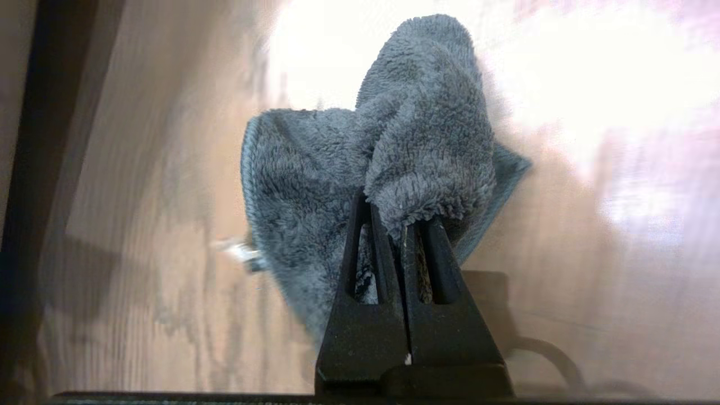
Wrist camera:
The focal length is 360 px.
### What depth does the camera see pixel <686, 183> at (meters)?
~0.124 m

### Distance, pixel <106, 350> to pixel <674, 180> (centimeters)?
~35.1 cm

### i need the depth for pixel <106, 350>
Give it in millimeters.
~265 mm

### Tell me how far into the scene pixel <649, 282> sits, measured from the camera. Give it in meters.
~0.133 m

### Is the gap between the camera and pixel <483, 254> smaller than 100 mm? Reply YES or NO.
NO

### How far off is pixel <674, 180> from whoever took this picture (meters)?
~0.125 m

